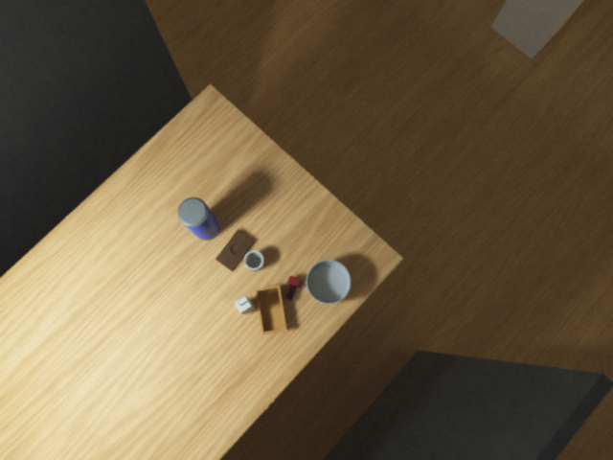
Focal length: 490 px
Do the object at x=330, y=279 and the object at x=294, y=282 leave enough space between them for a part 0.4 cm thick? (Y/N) Y.
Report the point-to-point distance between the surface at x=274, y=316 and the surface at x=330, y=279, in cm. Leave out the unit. 13.0
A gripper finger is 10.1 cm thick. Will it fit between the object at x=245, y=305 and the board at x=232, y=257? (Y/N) N.
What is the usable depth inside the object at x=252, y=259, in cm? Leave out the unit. 3.3
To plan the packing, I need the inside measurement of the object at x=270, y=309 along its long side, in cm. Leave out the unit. 7.7
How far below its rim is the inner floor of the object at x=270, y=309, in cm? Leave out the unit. 2.1
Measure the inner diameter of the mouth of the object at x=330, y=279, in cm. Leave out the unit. 7.9
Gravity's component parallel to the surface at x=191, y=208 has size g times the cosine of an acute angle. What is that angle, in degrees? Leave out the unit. 90
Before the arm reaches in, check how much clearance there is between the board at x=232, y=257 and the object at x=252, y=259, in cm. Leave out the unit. 0.8
